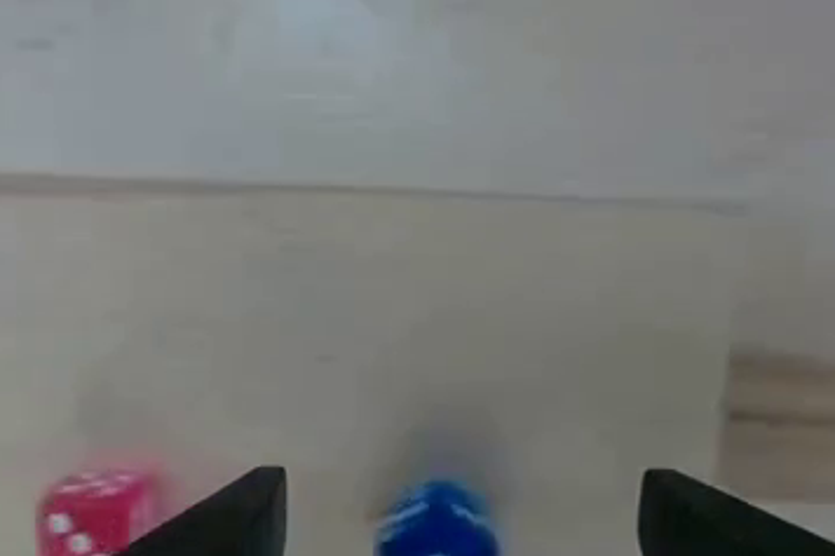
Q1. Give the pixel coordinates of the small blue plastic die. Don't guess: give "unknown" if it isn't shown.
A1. [439, 545]

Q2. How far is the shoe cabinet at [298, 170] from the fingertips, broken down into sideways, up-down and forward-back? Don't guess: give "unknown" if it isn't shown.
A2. unknown

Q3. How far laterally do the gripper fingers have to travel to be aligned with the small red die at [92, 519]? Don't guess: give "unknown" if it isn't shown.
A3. left 0.054 m

